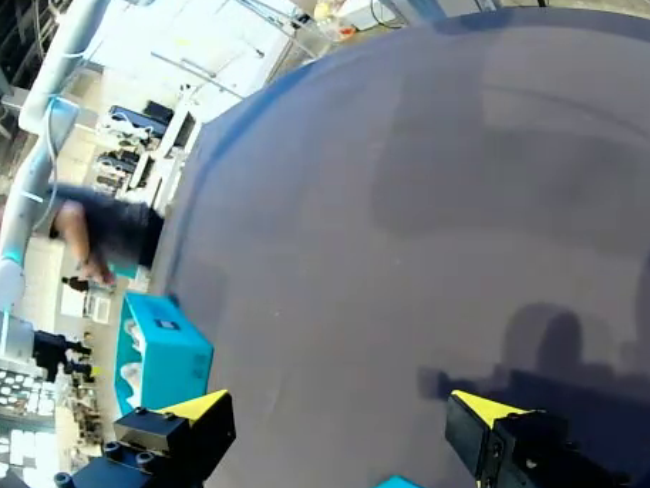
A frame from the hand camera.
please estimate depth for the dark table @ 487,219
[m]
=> Around 0.256 m.
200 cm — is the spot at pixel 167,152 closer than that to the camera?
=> No
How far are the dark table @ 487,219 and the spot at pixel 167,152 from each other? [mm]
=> Just about 4141 mm.
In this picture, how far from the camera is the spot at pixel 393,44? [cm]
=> Somewhere near 43.3 cm.
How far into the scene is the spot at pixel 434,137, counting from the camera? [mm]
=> Around 324 mm.
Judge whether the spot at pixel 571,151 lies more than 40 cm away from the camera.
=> No
